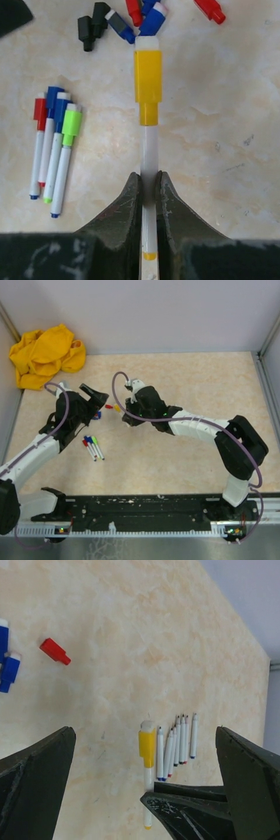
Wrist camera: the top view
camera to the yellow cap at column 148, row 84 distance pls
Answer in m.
0.133 m
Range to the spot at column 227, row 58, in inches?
9.4 in
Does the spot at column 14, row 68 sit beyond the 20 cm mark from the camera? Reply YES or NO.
YES
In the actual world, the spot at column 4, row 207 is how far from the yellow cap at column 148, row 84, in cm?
27.2 cm
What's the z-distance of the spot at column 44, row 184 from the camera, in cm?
30.3 cm
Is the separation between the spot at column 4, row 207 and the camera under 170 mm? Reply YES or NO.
NO
